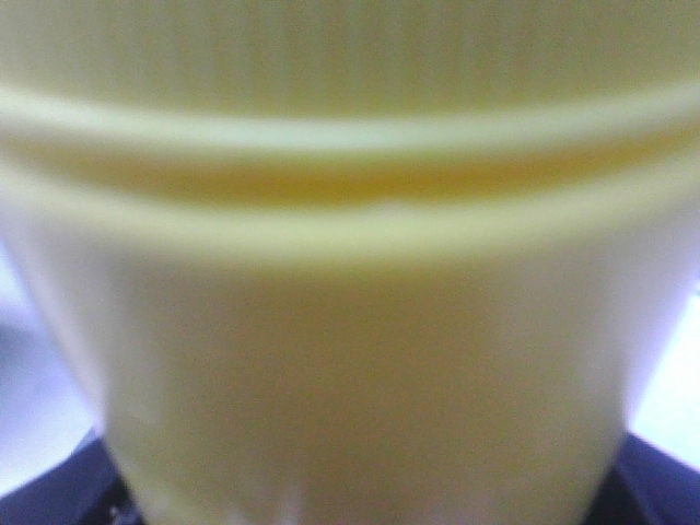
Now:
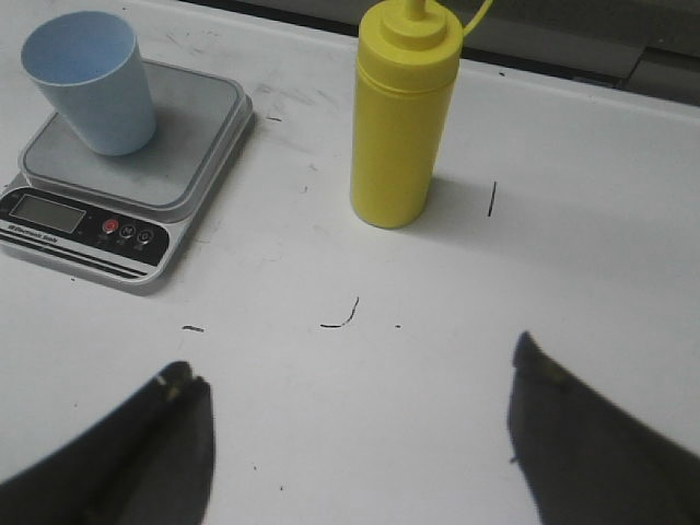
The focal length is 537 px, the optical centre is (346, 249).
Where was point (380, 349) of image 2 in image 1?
out of view
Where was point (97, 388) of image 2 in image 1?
out of view
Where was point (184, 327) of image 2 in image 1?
out of view
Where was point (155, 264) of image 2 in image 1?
out of view
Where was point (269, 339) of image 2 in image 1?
out of view
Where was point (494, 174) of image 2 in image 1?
out of view
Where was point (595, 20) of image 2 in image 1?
out of view
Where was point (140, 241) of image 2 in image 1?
out of view
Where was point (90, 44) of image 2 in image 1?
out of view
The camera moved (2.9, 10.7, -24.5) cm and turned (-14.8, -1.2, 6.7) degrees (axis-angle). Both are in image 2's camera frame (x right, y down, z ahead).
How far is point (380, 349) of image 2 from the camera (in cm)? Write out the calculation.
Match in image 1: out of view, so can't triangulate
Depth by eye ≈ 38.9 cm
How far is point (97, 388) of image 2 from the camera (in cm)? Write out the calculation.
Match in image 1: out of view, so can't triangulate
Depth by eye ≈ 36.8 cm
